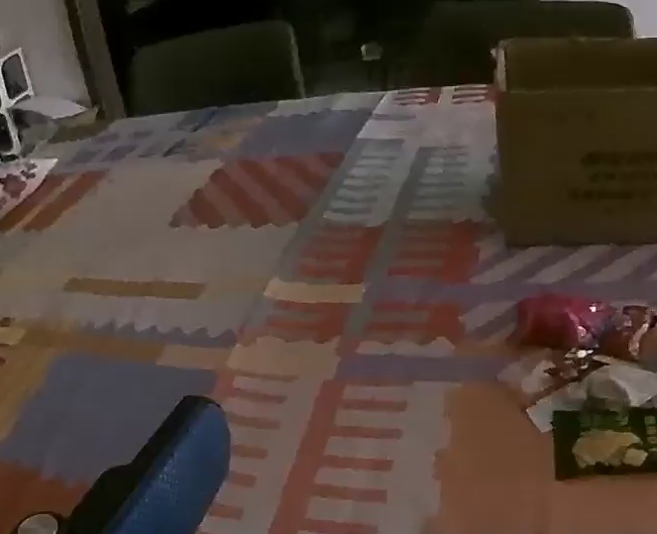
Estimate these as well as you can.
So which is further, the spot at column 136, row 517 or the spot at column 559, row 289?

The spot at column 559, row 289 is more distant.

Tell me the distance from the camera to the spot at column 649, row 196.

46.0 cm from the camera.

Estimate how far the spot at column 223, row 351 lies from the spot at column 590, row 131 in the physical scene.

Approximately 35.1 cm.

